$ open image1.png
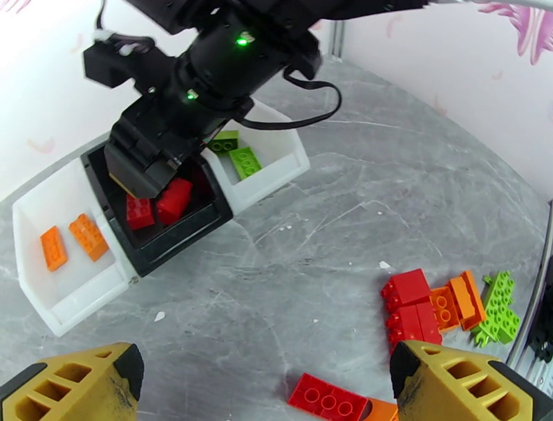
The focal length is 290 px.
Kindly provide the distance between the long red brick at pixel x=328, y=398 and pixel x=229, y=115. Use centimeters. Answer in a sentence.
The distance from the long red brick at pixel x=328, y=398 to pixel x=229, y=115 is 23.6 centimetres.
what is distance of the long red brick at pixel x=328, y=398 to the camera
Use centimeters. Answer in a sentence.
The photo places the long red brick at pixel x=328, y=398 at a depth of 20.4 centimetres.
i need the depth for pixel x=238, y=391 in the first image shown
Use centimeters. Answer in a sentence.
Measured from the camera, pixel x=238, y=391 in the first image shown is 22.6 centimetres away.
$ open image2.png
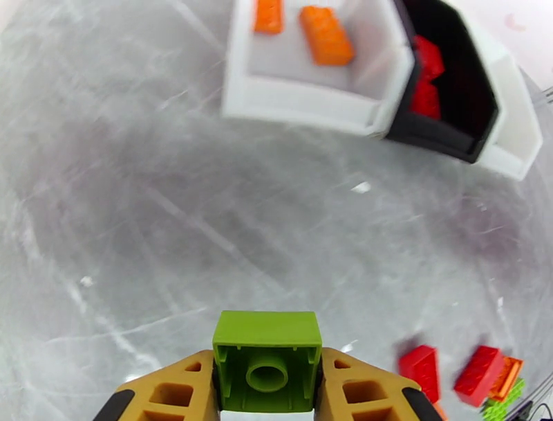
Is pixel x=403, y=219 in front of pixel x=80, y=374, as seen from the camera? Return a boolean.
false
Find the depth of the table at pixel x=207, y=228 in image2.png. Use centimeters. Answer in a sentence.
The camera sees the table at pixel x=207, y=228 in image2.png at a depth of 19.5 centimetres.
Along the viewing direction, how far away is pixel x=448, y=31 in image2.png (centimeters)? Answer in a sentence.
Measured from the camera, pixel x=448, y=31 in image2.png is 22.0 centimetres away.
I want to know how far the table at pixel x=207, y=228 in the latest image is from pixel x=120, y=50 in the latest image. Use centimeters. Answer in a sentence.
As the crow flies, the table at pixel x=207, y=228 in the latest image to pixel x=120, y=50 in the latest image is 17.8 centimetres.
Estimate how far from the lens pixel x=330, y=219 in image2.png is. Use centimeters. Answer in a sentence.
Relative to the camera, pixel x=330, y=219 in image2.png sits at a depth of 21.4 centimetres.
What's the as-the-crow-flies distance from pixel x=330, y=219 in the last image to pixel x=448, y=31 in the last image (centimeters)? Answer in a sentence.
Pixel x=330, y=219 in the last image and pixel x=448, y=31 in the last image sit about 26.6 centimetres from each other.
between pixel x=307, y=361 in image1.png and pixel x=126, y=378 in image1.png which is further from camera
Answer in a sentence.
For pixel x=307, y=361 in image1.png versus pixel x=126, y=378 in image1.png, the deeper object is pixel x=307, y=361 in image1.png.
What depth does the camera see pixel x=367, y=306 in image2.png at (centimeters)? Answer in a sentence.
The camera depth at pixel x=367, y=306 in image2.png is 21.3 centimetres.
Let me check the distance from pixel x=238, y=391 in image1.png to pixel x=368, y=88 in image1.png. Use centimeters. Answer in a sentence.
The vector from pixel x=238, y=391 in image1.png to pixel x=368, y=88 in image1.png has a length of 61.6 centimetres.
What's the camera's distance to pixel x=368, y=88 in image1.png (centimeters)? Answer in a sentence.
Seen from the camera, pixel x=368, y=88 in image1.png lies at a depth of 56.8 centimetres.
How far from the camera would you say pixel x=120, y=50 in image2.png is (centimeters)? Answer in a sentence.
Relative to the camera, pixel x=120, y=50 in image2.png sits at a depth of 19.4 centimetres.
